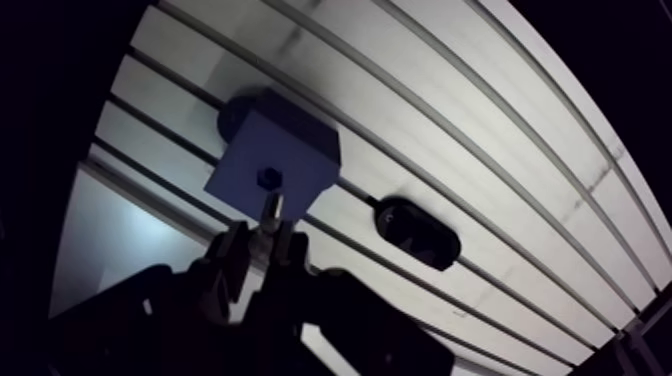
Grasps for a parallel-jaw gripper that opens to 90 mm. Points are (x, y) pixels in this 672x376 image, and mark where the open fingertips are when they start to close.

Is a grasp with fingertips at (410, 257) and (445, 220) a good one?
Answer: Yes

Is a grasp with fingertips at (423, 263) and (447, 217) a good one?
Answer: Yes

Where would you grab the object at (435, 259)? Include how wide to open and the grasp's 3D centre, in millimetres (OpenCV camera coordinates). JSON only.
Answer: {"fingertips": [[405, 258], [427, 208]], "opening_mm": 62, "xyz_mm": [83, 35, 370]}

